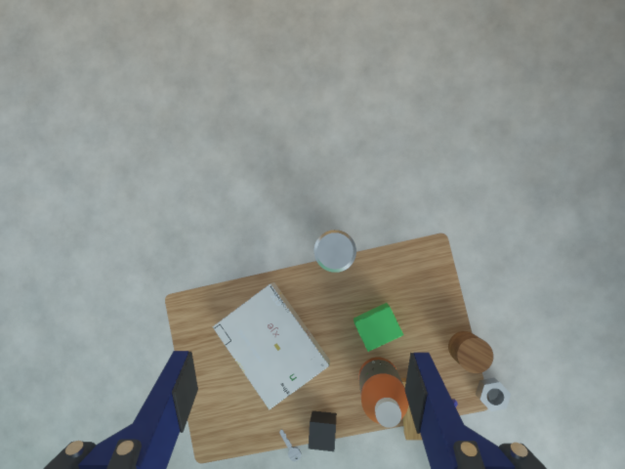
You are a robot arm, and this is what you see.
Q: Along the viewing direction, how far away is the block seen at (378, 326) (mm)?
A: It's roughly 532 millimeters from the lens.
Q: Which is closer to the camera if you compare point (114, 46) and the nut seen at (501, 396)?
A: It looks like the nut seen at (501, 396) is nearer.
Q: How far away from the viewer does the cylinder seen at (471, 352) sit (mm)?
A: I'd say 515 millimeters.
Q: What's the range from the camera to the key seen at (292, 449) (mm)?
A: I'd say 572 millimeters.
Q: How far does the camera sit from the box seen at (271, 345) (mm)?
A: Around 556 millimeters.
